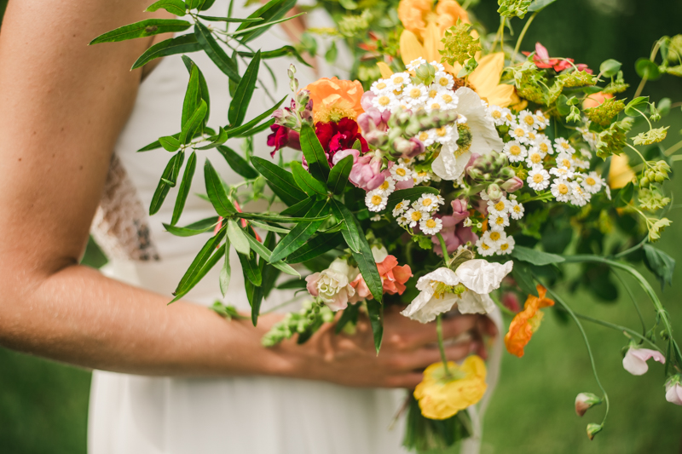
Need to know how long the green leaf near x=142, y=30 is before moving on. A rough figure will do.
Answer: 70 mm
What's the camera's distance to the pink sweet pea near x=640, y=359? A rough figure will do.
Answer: 442 mm
